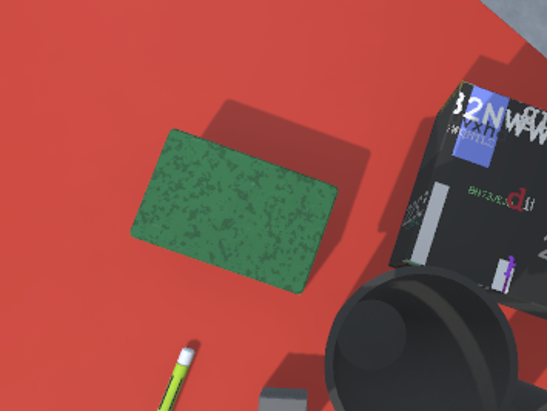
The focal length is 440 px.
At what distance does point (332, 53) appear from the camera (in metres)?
0.290

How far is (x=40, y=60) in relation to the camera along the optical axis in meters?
0.300

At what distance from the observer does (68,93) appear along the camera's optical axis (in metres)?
0.295

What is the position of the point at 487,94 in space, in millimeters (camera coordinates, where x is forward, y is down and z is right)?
(231, -58, 115)

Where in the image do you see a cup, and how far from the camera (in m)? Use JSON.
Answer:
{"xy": [421, 365], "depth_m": 0.211}

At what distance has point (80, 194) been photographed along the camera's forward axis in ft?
0.924

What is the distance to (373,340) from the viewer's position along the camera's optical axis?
24.8 cm

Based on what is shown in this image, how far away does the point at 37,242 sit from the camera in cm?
27.7

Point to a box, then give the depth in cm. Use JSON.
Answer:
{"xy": [530, 208], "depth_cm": 21.7}

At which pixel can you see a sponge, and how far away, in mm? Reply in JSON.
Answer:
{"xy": [234, 211], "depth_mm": 233}

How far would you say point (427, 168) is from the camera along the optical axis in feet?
0.796

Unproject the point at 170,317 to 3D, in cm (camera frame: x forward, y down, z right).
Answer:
(26.3, 6.8, -5.9)

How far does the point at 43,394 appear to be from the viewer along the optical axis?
0.259 meters
